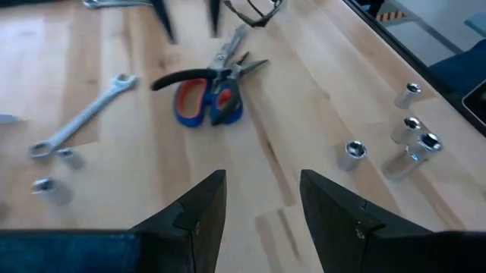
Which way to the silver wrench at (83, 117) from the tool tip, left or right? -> left
